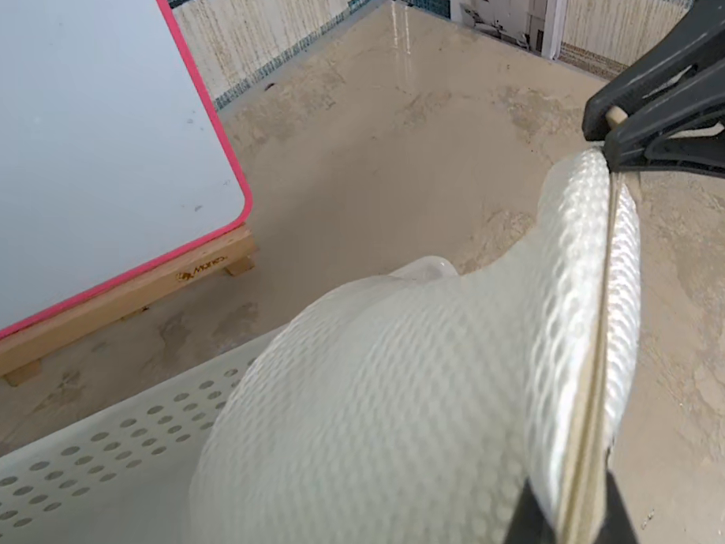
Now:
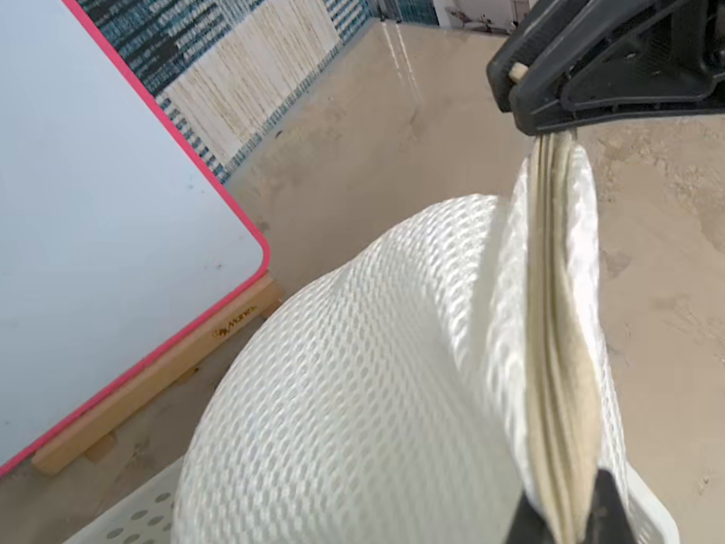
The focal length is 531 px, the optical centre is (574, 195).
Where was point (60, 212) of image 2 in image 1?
[52, 116]
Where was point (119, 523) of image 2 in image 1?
[47, 457]
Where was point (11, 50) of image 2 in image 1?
out of view
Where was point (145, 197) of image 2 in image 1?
[143, 121]
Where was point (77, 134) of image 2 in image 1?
[92, 41]
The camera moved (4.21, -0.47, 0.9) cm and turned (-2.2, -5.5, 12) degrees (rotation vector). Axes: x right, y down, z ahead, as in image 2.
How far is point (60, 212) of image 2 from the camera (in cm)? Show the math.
In image 1: (52, 116)
Lens distortion: small
Corrected for the turn = (52, 116) rotated by (2.2, 5.5, -12) degrees = (136, 199)
Parallax in x = 136 - 60 = 76 px
Pixels from centre = 136 - 574 = -438 px
Depth = (focal length * move right - pixels from centre * move ahead) / parallax = (531 * 4.21 - (-438) * 0.9) / 76 = (2235.51 - (-394.2)) / 76 = 2629.71 / 76 = 34.6 cm
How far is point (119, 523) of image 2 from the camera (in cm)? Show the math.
In image 1: (47, 457)
Lens distortion: small, but non-square pixels can throw off triangulation
Depth: about 31.8 cm
